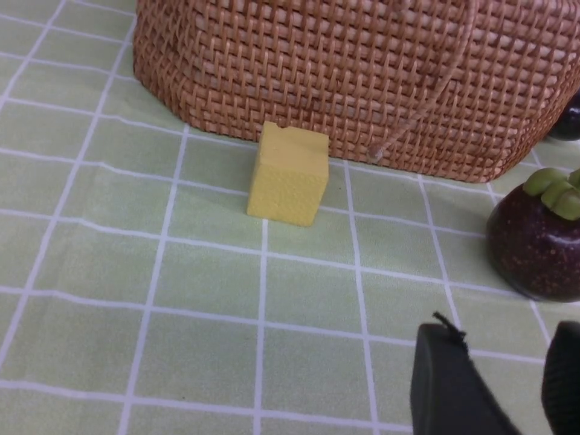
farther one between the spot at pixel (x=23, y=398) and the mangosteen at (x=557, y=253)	The mangosteen at (x=557, y=253).
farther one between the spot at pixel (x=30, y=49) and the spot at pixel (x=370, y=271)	The spot at pixel (x=30, y=49).
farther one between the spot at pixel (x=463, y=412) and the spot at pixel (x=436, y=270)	The spot at pixel (x=436, y=270).
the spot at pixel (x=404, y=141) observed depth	31.2 cm.
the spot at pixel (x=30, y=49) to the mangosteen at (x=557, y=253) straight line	32.3 cm.
